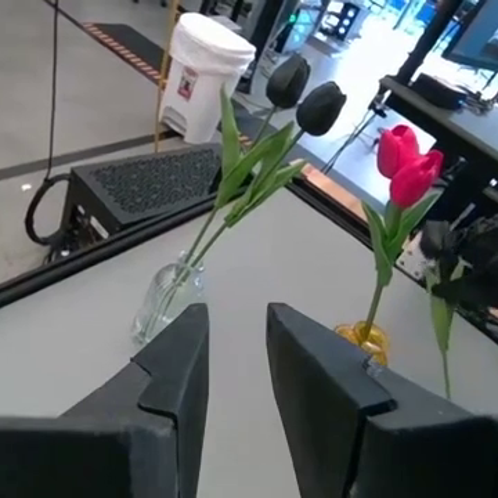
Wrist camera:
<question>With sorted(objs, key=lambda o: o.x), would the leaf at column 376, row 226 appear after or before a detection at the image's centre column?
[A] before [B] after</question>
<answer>[B]</answer>
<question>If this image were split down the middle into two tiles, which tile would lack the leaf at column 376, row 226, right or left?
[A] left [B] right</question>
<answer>[A]</answer>
